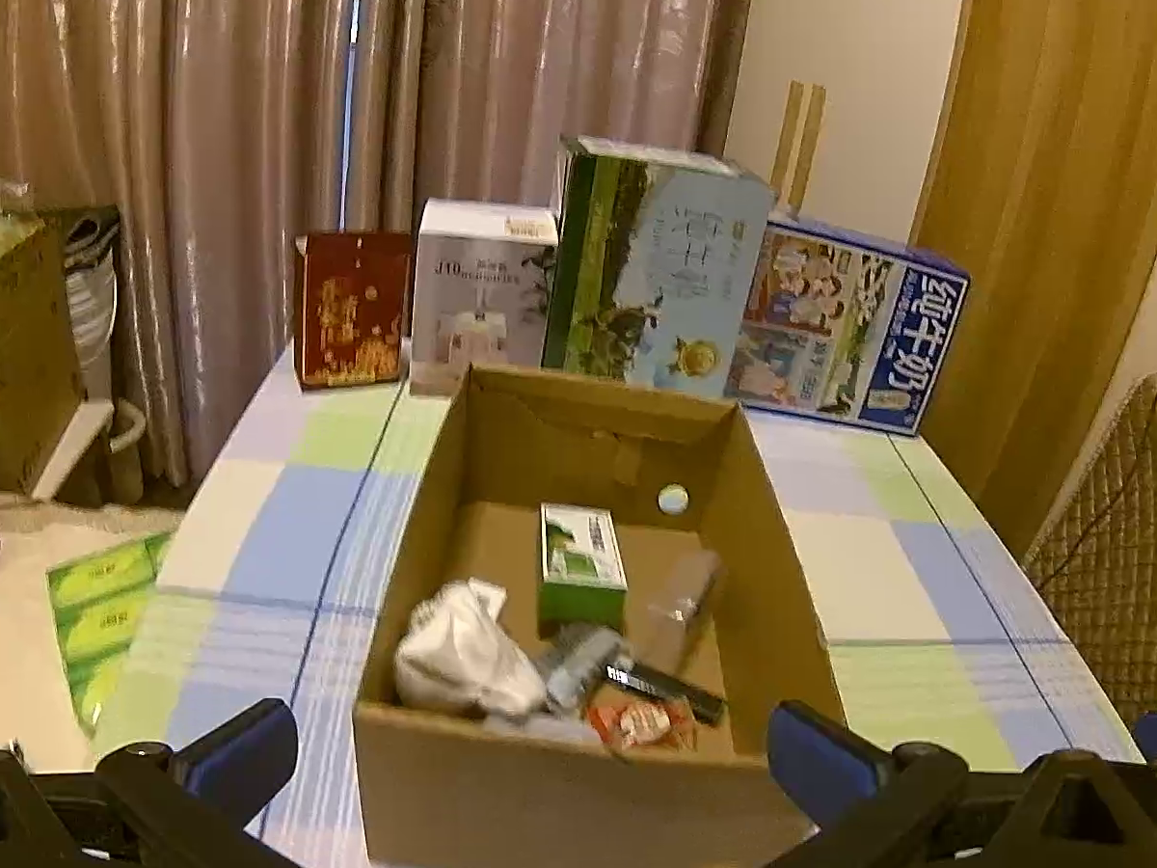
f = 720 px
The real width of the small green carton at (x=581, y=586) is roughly 2 inches.
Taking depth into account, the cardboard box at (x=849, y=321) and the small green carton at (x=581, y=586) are 20 inches apart.
